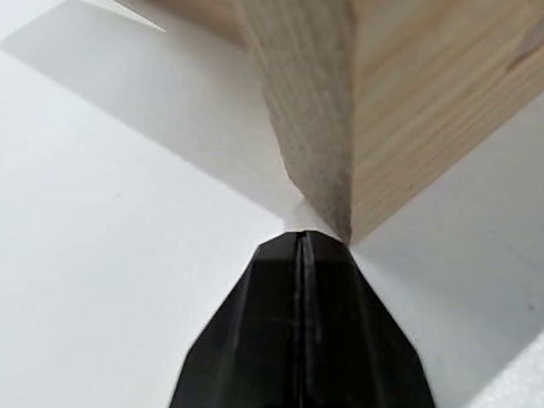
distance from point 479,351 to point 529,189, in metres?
0.046
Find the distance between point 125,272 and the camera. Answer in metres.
0.109
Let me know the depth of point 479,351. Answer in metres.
0.077
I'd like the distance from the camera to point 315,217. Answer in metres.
0.102
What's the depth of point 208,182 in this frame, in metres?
0.120
